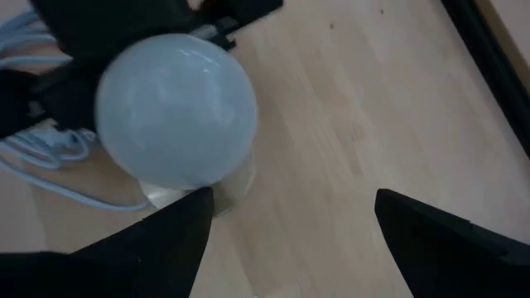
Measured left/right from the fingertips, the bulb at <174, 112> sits 4.1 cm left.
